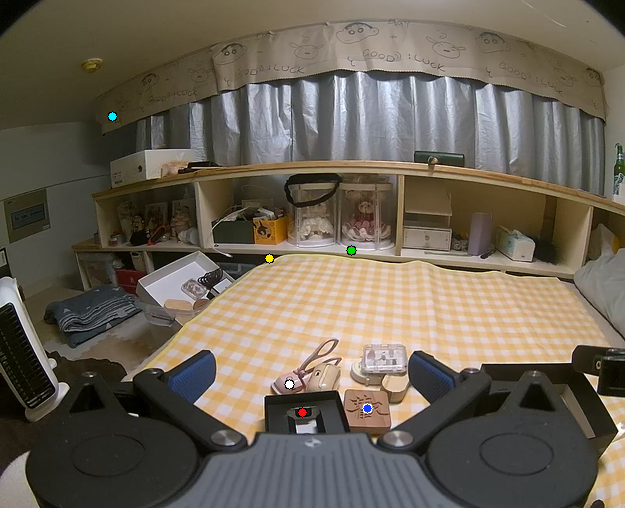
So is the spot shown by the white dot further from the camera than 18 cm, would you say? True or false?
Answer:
True
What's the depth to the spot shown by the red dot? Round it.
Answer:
It's about 35 cm away.
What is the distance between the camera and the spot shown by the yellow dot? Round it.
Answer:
Around 99 cm.
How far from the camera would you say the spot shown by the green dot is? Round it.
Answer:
Approximately 92 cm.
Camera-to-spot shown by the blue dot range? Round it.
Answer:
I'd say 37 cm.
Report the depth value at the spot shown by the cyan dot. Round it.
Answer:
Around 119 cm.
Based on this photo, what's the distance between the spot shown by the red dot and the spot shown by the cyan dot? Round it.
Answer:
The distance is about 183 cm.
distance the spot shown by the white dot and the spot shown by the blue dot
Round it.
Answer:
Looks like 12 cm.
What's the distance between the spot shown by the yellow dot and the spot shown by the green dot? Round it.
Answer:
Just about 28 cm.
